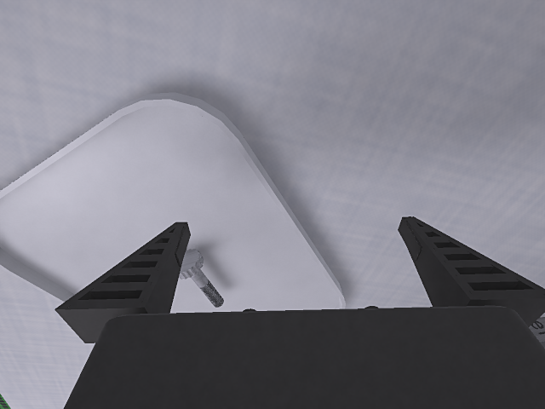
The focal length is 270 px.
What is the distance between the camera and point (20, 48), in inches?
4.4 inches
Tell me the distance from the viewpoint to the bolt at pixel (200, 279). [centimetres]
17.6 centimetres
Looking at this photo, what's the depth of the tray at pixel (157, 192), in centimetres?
15.1 centimetres
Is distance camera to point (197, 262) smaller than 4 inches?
no
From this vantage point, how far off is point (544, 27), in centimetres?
11.7 centimetres
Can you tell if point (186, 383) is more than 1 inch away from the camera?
yes
